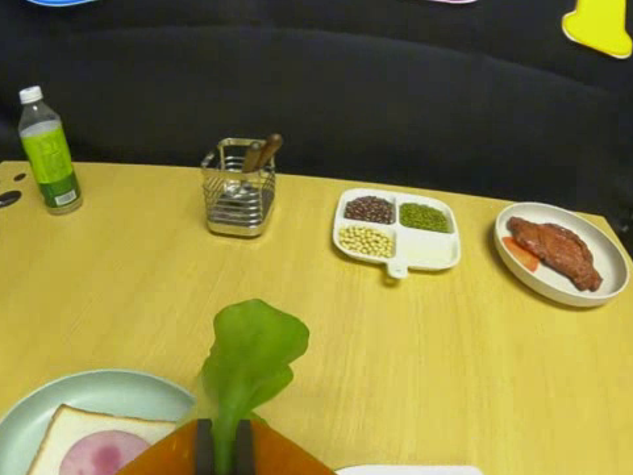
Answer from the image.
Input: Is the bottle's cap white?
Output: Yes, the bottle has a white cap.
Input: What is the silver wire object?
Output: A metal utensil basket
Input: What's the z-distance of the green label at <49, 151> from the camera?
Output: ~50.3 centimetres.
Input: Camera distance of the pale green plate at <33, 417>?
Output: ~26.5 centimetres.
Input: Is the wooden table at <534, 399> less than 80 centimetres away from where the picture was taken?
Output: Yes.
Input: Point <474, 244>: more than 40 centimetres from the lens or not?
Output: Yes.
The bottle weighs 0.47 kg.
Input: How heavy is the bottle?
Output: 0.47 kg
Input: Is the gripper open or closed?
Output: The gripper is closed on a green leaf.
